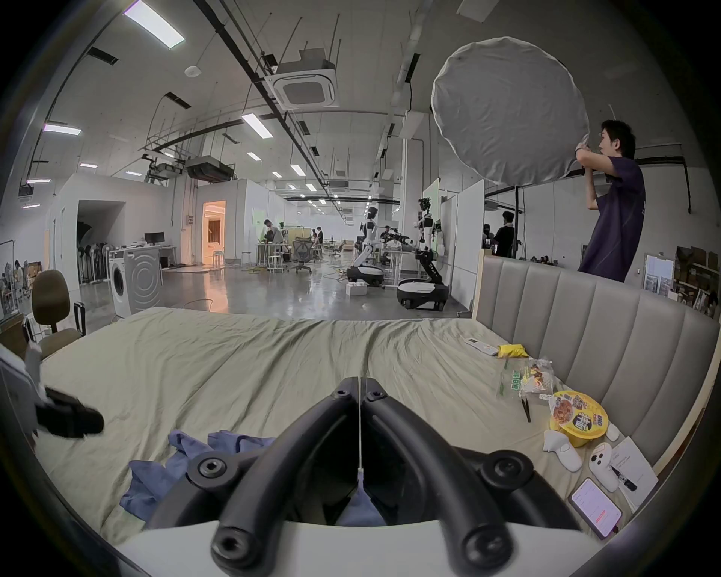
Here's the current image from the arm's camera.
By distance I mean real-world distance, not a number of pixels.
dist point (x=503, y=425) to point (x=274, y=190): 8.66 meters.
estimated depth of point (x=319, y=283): 4.42 meters.
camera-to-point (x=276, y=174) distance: 6.95 meters.
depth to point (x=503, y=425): 0.35 meters.
